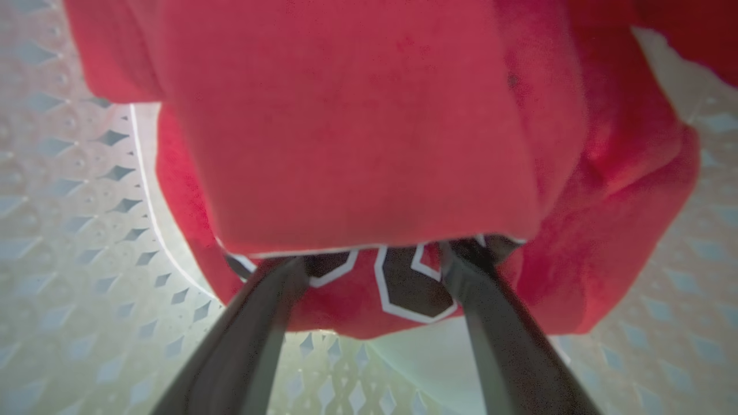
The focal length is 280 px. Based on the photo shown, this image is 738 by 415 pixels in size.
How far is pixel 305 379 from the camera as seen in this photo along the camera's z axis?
11.1cm

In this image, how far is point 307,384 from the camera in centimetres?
10.9

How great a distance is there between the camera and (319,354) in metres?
0.120
